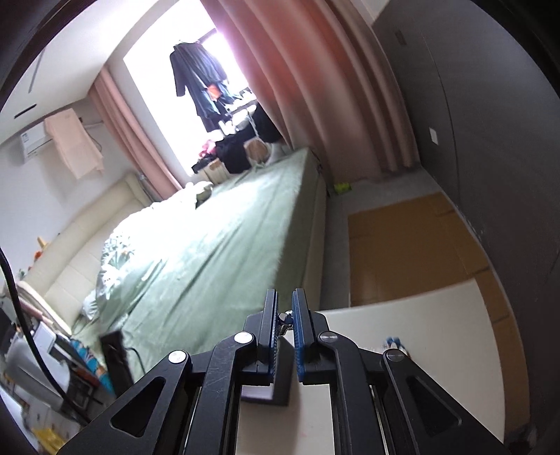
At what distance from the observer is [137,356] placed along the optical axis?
0.52 metres

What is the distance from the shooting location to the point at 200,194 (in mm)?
1641

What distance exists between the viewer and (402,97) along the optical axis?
3.604ft

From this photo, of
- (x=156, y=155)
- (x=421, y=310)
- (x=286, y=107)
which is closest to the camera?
(x=421, y=310)

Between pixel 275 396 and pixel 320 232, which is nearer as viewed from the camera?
pixel 275 396

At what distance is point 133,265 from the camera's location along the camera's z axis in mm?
868

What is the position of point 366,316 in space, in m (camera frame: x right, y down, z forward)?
(0.148, 0.134, 0.348)

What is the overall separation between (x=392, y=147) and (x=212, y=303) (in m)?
1.53

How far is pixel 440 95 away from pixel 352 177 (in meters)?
1.01

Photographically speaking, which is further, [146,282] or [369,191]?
[369,191]

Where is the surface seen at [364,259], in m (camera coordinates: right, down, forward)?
(0.415, 0.092, 1.042)

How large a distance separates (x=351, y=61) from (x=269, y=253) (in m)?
1.36

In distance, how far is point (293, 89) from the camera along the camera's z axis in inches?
49.79

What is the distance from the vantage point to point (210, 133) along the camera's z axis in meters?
2.09

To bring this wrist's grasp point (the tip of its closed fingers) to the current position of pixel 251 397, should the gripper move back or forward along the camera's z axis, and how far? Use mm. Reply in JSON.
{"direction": "forward", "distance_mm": 131}

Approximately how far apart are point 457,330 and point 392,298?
1.974 feet

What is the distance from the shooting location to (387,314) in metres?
0.33

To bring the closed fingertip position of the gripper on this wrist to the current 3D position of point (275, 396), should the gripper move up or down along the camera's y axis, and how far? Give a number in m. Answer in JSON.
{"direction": "down", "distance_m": 0.186}

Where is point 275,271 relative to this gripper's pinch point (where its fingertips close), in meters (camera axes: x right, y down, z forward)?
(-0.023, 0.046, 0.451)

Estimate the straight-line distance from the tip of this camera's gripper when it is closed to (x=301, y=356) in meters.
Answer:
0.06

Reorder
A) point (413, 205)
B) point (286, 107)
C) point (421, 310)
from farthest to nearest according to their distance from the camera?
1. point (286, 107)
2. point (413, 205)
3. point (421, 310)

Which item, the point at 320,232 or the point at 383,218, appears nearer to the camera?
the point at 320,232

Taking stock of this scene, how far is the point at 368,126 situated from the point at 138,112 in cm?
216.5

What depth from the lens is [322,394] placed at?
271 millimetres

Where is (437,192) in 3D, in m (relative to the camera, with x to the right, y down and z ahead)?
(0.999, -0.315, 1.112)

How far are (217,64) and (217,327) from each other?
2.48 metres

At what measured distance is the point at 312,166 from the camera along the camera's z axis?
4.450 feet
